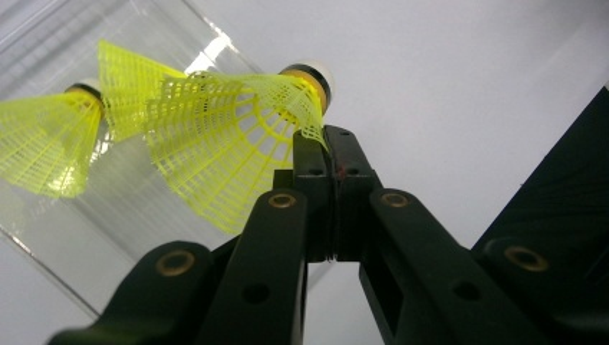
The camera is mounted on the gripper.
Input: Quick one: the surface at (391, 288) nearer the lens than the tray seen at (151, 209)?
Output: Yes.
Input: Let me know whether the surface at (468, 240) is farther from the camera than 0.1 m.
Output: Yes.
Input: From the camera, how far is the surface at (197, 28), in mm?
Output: Close to 248 mm.
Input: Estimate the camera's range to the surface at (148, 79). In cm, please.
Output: About 19.9 cm.
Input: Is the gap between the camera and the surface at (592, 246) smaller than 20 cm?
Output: No.
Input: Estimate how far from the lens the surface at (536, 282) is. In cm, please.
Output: About 5.5 cm.
